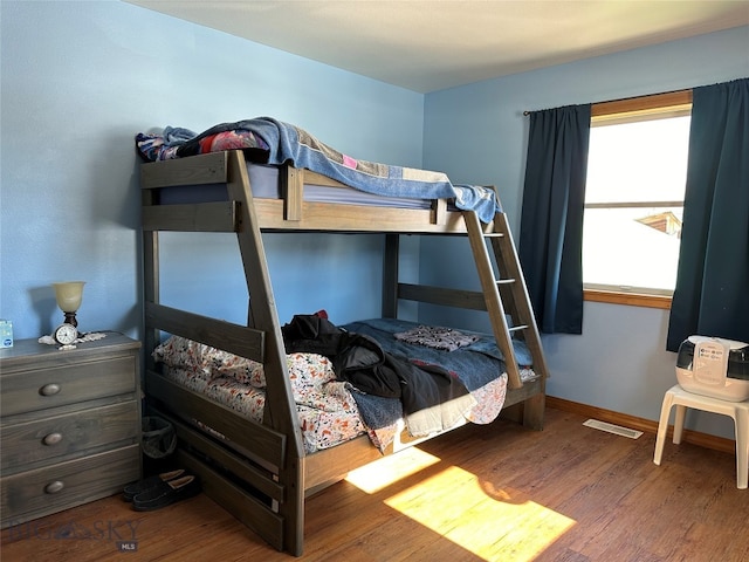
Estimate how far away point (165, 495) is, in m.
2.307
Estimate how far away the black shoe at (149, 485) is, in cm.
236.5
